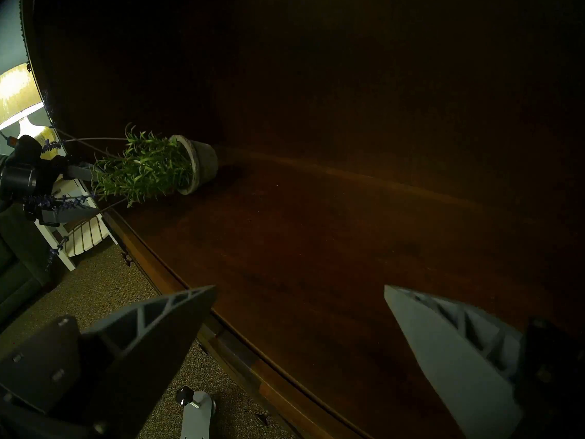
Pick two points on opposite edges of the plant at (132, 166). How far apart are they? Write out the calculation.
True span ≈ 14.3 cm
Edge pixels: (99, 159), (190, 181)
Span in pixels = √((190 − 99)² + (181 − 159)²) = 94 px
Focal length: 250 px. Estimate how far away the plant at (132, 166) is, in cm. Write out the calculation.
Depth = focal length × true span / span in pixels = 250 × 14.3 / 94 = 38.0 cm
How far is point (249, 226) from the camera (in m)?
0.326
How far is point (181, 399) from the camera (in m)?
0.662
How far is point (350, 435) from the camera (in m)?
0.141
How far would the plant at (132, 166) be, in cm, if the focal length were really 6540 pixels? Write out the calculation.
Depth = focal length × true span / span in pixels = 6540 × 14.3 / 94 = 994.9 cm
